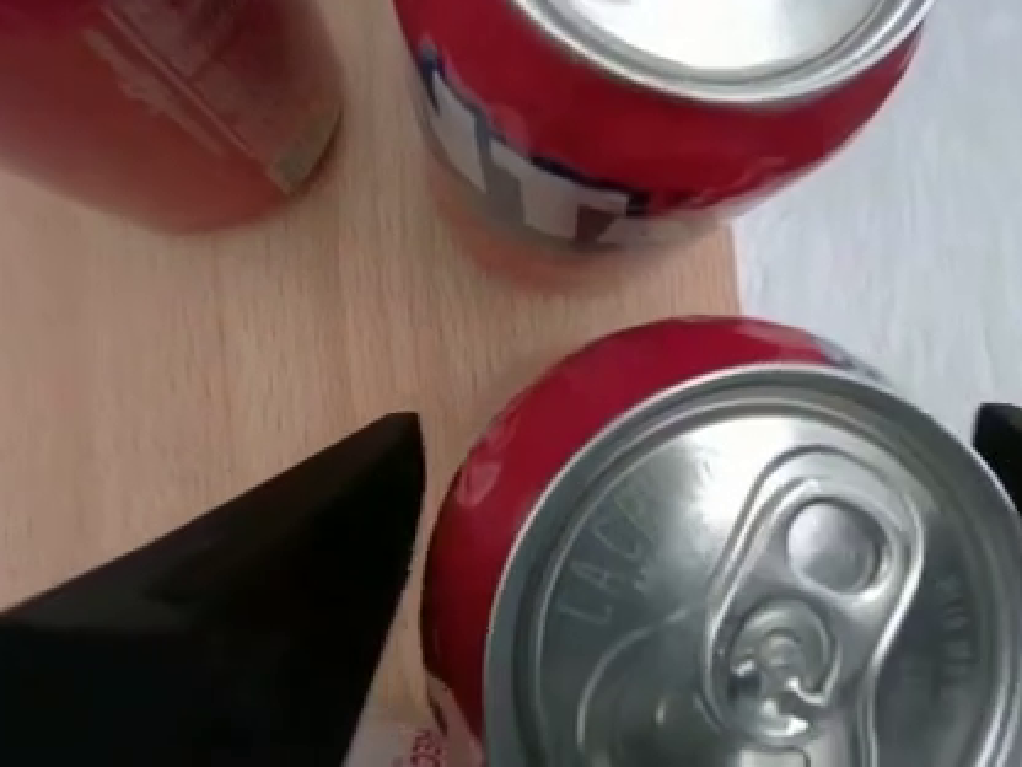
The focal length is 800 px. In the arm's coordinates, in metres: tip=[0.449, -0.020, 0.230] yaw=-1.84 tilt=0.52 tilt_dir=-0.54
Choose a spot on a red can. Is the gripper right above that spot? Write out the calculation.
Red can: pixel (760, 583)
Where the gripper would land: (697, 461)
Gap right in the image ~ -0.004 m
Gap up in the image ~ -0.009 m
Image right, in the arm's axes = (cos(yaw), sin(yaw)) = (cos(-1.84), sin(-1.84)) = (-0.266, -0.964)
Image up, in the arm's axes = (-sin(yaw), cos(yaw)) = (0.964, -0.266)
Move = gap right * image right + gap up * image up = -0.004 * (-0.266, -0.964) + (-0.009) * (0.964, -0.266) = (-0.008, 0.006) m
New position = tip + move = (0.449, -0.020) + (-0.008, 0.006) = (0.441, -0.014) m
Distance to move = sqrt((-0.008)**2 + 0.006**2) = 0.010 m
Lined up (within 0.02 m)? 0.010 < 0.02, so yes
